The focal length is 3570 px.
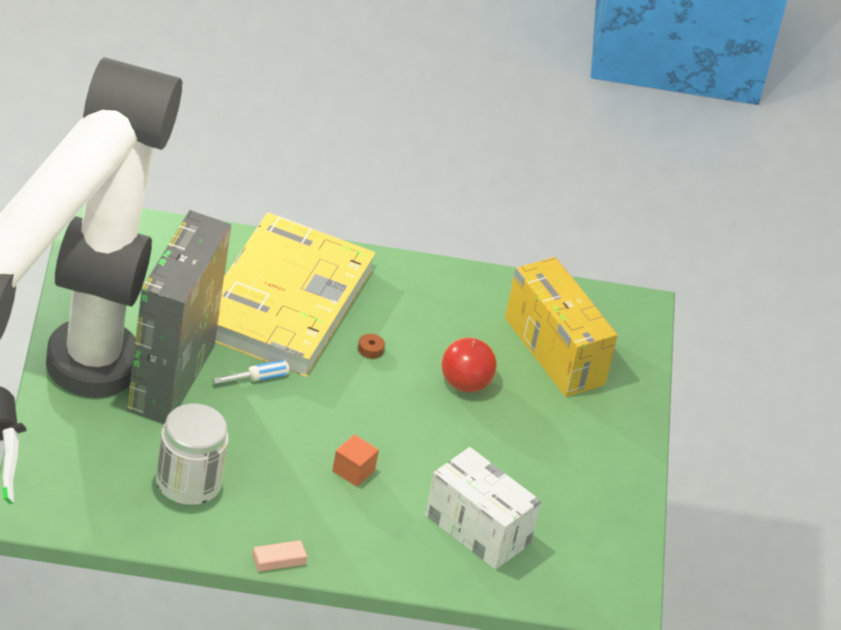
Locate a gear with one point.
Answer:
(371,346)

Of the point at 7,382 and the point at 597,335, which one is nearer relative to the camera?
the point at 597,335

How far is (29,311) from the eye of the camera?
5667 mm

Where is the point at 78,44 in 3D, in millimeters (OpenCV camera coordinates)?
(-590, -466, 6154)

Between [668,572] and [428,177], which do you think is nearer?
[668,572]

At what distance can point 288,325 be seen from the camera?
4.730m

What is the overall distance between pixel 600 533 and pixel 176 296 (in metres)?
0.627

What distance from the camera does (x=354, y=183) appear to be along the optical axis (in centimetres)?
599.5

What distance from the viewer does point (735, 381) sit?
18.958 ft

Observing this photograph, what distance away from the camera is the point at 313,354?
4713 mm

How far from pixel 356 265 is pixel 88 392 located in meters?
0.438

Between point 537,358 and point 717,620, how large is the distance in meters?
0.781

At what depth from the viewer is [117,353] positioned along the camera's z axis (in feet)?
15.197

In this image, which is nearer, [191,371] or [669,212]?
[191,371]

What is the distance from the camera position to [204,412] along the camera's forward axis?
176.73 inches

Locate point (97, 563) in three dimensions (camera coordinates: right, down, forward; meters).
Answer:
(-0.403, 0.310, 4.447)

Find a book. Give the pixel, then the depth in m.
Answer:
(289, 293), 4.775 m

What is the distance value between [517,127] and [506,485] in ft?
5.700

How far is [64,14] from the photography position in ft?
20.364
